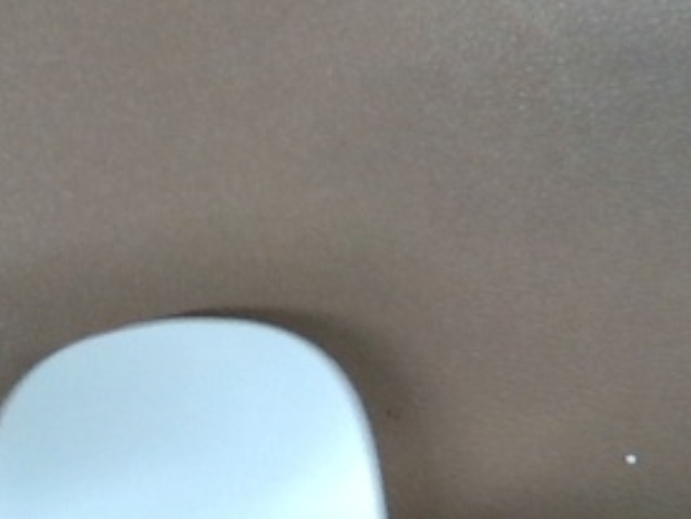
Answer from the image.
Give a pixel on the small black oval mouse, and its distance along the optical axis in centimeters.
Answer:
no small black oval mouse in view
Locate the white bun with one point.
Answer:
white bun not visible
